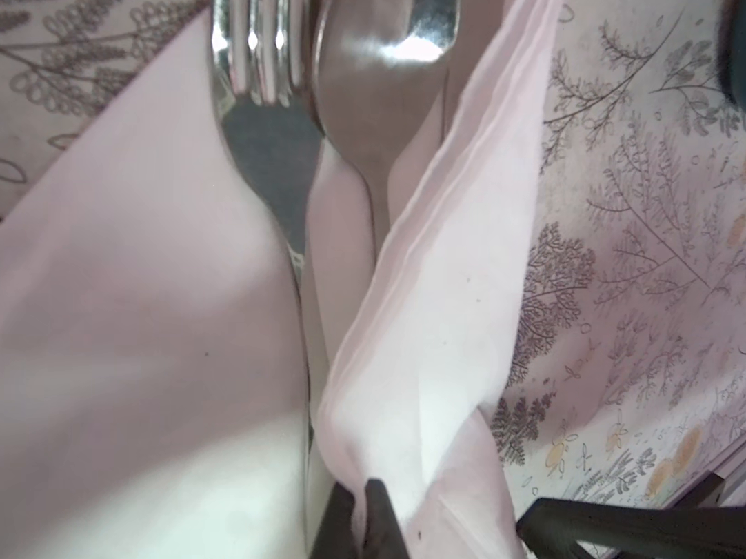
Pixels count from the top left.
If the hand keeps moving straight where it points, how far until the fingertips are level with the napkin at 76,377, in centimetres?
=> 0.7 centimetres
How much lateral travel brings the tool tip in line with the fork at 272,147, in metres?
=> Left 0.017 metres
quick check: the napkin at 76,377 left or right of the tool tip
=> Left
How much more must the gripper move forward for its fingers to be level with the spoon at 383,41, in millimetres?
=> 44 millimetres
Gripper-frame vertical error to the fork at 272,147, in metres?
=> Up 0.061 metres
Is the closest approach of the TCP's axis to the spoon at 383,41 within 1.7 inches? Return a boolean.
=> False
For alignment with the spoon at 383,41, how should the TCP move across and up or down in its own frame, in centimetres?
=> Right 0.6 centimetres and up 7.9 centimetres
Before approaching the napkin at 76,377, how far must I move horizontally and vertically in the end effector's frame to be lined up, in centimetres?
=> Left 5.3 centimetres and up 2.7 centimetres
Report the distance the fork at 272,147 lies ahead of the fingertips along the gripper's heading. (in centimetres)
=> 3.3 centimetres
